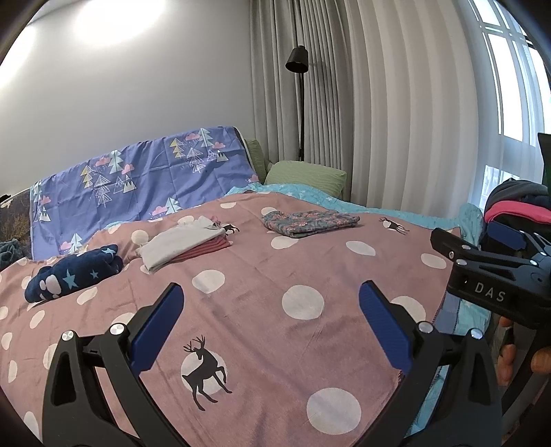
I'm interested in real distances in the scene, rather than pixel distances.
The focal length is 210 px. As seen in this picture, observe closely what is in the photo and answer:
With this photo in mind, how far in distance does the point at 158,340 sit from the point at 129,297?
36.1 cm

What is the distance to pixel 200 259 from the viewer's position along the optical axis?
0.45m

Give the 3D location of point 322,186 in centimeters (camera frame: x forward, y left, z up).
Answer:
(96.5, -23.4, 17.6)

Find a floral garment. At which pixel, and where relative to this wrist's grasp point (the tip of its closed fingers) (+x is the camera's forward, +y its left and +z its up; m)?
(308, 223), offset (0.403, -0.091, 0.036)

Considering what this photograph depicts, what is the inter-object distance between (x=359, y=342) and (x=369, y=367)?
4.2 cm

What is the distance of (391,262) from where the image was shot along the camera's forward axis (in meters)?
0.37

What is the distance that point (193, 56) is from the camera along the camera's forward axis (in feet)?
3.47

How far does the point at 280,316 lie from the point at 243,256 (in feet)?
0.59

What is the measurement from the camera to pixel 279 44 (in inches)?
40.78

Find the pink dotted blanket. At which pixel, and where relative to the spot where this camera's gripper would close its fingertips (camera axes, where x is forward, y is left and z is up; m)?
[261, 274], offset (0.250, 0.020, -0.058)

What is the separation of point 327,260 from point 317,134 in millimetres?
941

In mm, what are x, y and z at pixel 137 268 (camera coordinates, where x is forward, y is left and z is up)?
(419, 320, -105)

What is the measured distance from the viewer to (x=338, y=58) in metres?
0.81

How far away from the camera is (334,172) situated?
96.9 centimetres

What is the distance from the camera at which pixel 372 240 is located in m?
0.45

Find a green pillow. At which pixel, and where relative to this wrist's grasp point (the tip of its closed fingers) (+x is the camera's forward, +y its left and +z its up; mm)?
[304, 176], offset (918, -162, 274)

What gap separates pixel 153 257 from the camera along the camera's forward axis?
0.44m

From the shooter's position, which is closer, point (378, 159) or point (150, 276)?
point (150, 276)

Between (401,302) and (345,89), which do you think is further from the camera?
(345,89)

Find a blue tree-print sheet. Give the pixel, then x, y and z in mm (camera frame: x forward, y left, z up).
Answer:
(138, 185), at (945, 711, 204)

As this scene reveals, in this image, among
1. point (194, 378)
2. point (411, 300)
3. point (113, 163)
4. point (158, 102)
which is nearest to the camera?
point (194, 378)
